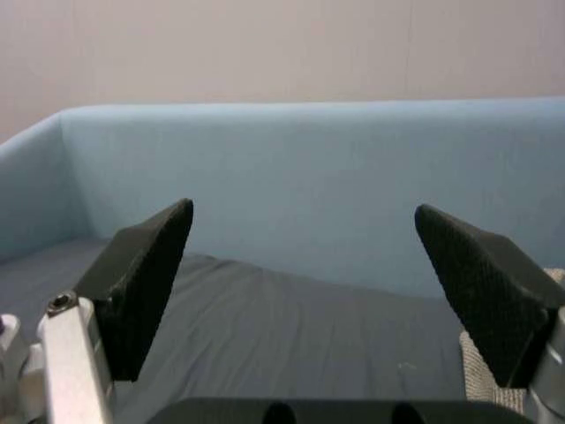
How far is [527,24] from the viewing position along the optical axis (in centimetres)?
71.2

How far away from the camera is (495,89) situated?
0.76 m

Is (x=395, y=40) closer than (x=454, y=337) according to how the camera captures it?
No

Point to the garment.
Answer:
(481, 375)

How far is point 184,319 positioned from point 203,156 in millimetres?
420

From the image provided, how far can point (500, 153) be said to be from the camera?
0.66 meters

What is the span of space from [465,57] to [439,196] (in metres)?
0.30

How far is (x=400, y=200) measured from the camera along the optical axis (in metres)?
0.74

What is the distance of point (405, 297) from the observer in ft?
2.26

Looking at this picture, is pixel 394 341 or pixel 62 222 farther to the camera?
pixel 62 222

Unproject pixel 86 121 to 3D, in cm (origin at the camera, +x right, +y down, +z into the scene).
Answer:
(-70.0, -25.0, 102.7)

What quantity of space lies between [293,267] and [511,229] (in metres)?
0.54

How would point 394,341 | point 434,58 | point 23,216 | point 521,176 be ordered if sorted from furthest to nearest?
point 23,216, point 434,58, point 521,176, point 394,341

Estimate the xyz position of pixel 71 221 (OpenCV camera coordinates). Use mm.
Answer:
(-792, 20, 1075)

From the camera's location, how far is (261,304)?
662mm

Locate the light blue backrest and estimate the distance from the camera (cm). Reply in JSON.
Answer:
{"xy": [309, 185], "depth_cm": 80.7}

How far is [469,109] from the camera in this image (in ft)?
2.23

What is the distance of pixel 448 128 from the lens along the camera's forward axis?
684 millimetres

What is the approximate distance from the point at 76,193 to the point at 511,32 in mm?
1438
